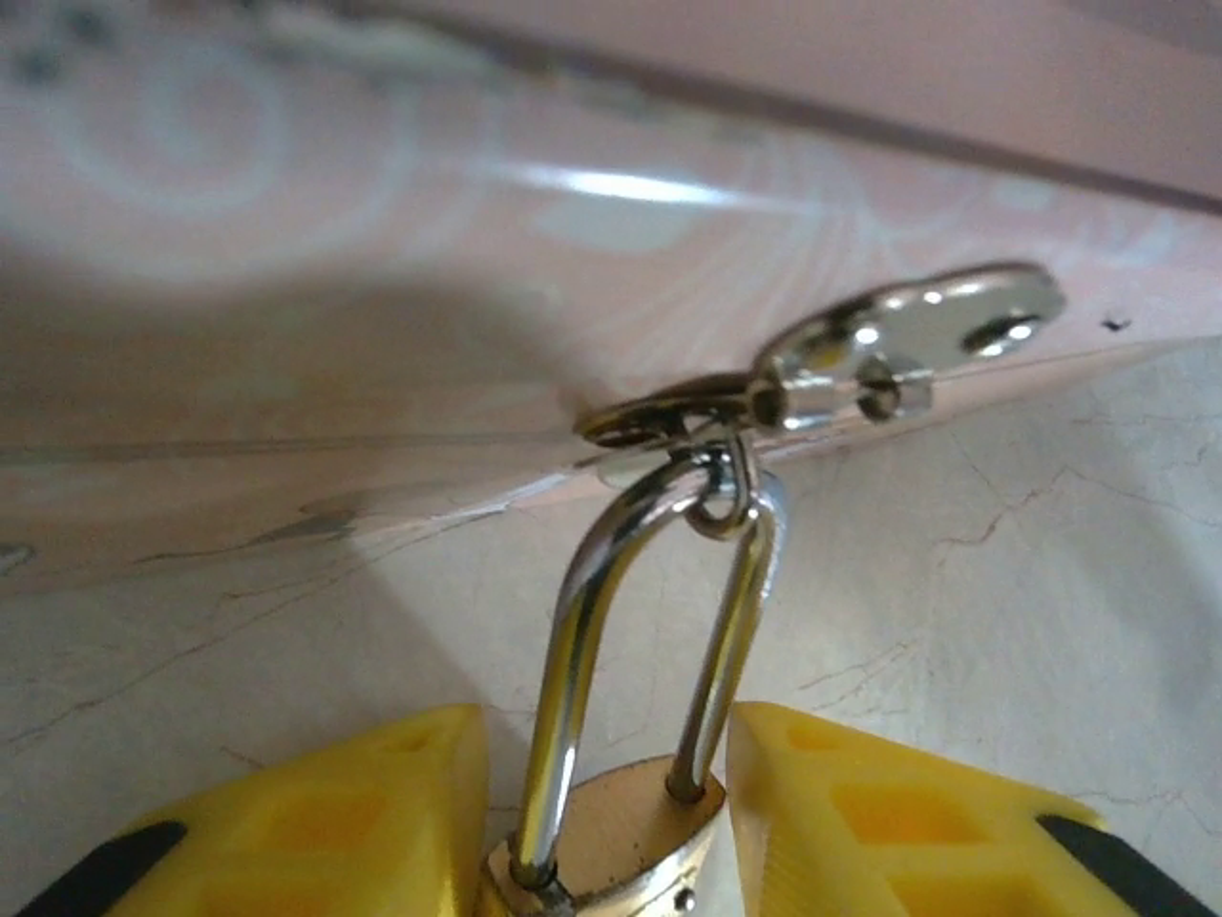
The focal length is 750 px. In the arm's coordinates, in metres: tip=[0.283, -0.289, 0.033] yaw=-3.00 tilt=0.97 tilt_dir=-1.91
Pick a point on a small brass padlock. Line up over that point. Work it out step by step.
Small brass padlock: pixel (611, 841)
Where the gripper would land: (546, 745)
Error right in the image ≈ 0.003 m
Error up in the image ≈ -0.012 m
Image right, in the arm's axes = (cos(yaw), sin(yaw)) = (cos(-3.00), sin(-3.00)) = (-0.990, -0.141)
Image up, in the arm's axes = (-sin(yaw), cos(yaw)) = (0.141, -0.990)
Move = error right × image right + error up × image up = 0.003 × (-0.990, -0.141) + (-0.012) × (0.141, -0.990) = (-0.005, 0.011) m
Goal = tip + move = (0.283, -0.289) + (-0.005, 0.011) = (0.278, -0.278) m
Length of the move = √((-0.005)² + 0.011²) = 0.012 m
Already lined up (within 0.02 m)? 0.012 < 0.02, so yes
